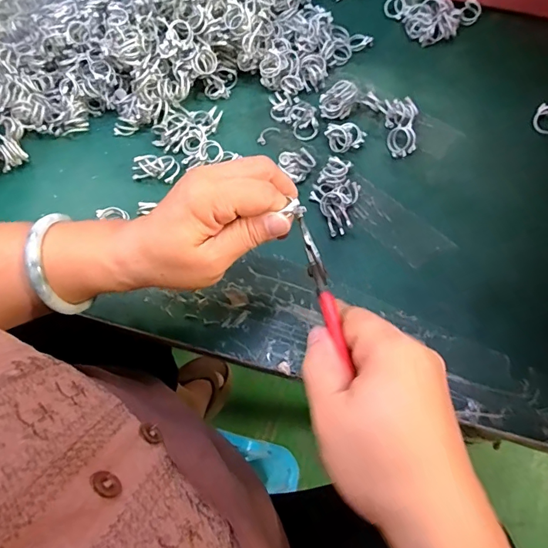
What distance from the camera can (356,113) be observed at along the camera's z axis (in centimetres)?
44.8

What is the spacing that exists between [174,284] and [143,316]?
0.103 meters

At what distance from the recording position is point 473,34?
49.4 cm

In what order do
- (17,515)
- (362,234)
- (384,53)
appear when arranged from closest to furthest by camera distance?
1. (17,515)
2. (362,234)
3. (384,53)

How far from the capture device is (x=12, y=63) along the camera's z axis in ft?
1.465

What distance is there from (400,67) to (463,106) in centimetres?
8.3

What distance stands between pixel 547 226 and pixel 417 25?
0.883 feet

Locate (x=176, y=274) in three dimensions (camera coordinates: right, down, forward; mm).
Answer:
(-58, 0, 253)

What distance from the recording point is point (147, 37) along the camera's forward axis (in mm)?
424

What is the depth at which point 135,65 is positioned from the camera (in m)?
0.417

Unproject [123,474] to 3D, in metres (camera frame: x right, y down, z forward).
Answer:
(-0.070, 0.093, 0.200)

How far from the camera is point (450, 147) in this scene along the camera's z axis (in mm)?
429

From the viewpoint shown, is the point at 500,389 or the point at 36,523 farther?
the point at 500,389

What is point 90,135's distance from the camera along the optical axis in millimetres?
442

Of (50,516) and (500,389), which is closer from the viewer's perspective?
(50,516)

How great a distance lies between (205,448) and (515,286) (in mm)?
276

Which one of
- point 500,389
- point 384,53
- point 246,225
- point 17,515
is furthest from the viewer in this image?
point 384,53

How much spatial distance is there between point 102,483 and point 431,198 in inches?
13.50

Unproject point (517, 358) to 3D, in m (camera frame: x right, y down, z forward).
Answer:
(0.178, 0.062, 0.331)

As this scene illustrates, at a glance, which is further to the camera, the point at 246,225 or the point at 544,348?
the point at 544,348

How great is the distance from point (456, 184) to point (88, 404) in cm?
35.7

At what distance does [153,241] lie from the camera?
0.248m

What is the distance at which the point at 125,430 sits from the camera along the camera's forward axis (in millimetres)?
218
